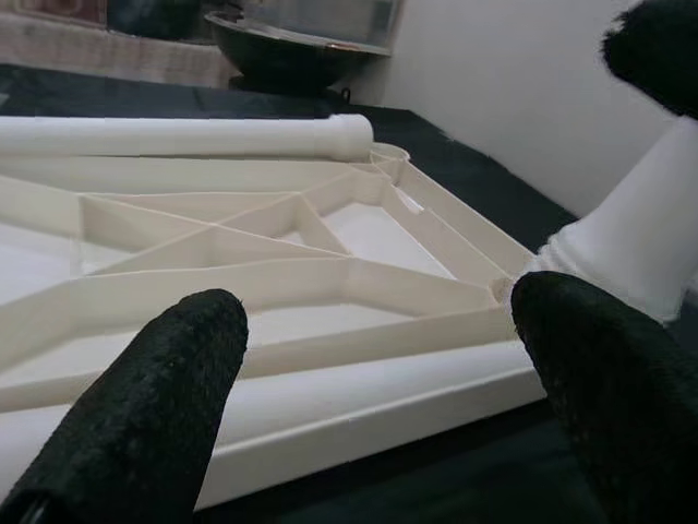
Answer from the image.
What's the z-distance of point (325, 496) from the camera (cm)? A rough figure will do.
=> 17
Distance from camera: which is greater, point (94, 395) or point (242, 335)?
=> point (242, 335)
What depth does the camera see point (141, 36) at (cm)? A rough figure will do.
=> 101
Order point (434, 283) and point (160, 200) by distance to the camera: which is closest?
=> point (434, 283)
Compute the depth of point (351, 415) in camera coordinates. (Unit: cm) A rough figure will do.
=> 17
